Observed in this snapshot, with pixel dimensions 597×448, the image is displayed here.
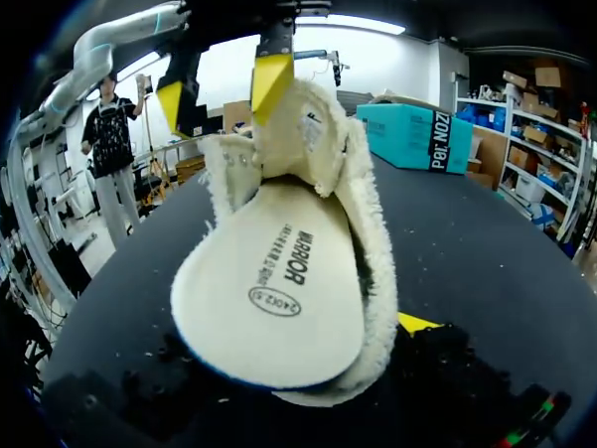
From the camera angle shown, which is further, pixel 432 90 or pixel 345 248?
pixel 432 90

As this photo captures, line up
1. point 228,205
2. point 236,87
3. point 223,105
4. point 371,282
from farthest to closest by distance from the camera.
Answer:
point 236,87
point 223,105
point 228,205
point 371,282

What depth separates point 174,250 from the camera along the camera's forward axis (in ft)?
0.620

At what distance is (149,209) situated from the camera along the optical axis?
2064 mm

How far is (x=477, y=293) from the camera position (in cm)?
11.4

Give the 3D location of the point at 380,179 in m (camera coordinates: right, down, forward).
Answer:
(0.144, -0.080, 0.342)

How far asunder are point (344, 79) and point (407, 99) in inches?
69.51

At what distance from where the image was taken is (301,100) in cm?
10.9

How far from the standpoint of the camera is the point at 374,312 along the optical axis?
72mm

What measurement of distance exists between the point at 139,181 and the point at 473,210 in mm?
2515

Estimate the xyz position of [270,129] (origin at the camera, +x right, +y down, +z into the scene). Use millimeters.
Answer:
(-18, -58, 119)

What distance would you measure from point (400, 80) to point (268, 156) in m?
3.993

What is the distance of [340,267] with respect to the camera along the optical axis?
8.2 centimetres

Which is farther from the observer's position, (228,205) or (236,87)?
(236,87)

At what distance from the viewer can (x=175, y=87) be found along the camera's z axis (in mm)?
91

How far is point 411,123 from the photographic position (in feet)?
1.164

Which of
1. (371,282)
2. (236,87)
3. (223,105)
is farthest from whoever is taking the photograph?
(236,87)

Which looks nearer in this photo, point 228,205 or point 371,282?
point 371,282

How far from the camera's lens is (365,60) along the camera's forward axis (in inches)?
99.50

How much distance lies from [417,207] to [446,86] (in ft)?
14.260

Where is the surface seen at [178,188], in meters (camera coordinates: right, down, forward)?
(-0.248, -0.076, 0.375)

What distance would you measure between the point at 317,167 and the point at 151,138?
12.560 ft

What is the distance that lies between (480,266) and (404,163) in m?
0.323
